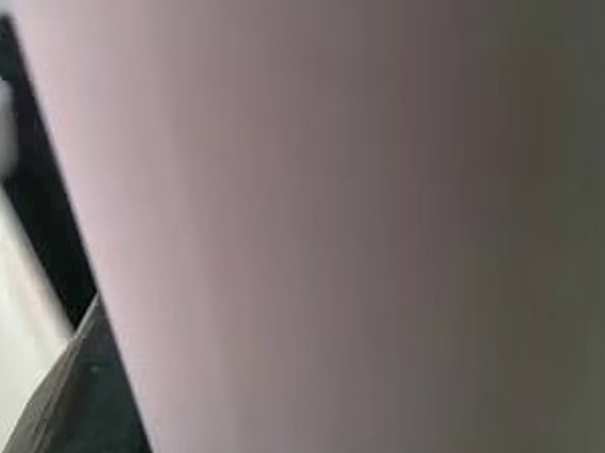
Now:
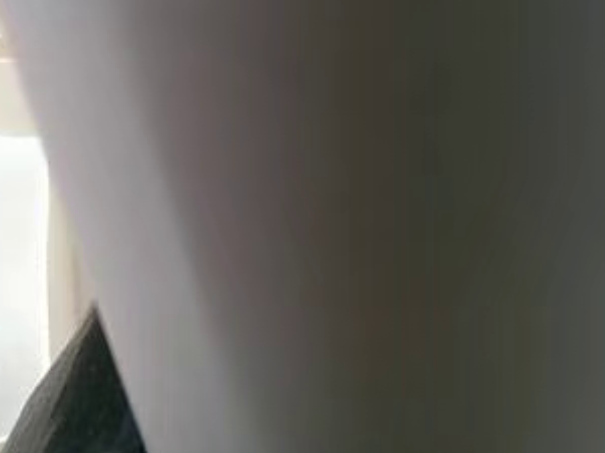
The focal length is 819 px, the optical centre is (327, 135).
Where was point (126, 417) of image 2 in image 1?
on the gripper
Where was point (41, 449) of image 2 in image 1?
on the gripper
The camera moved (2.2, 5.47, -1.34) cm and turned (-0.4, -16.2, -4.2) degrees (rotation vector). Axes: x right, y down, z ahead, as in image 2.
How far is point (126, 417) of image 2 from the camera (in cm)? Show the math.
In image 1: it moves with the camera, so can't triangulate
Depth ≈ 6.3 cm
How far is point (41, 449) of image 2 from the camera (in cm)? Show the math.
In image 1: it moves with the camera, so can't triangulate
Depth ≈ 6.1 cm
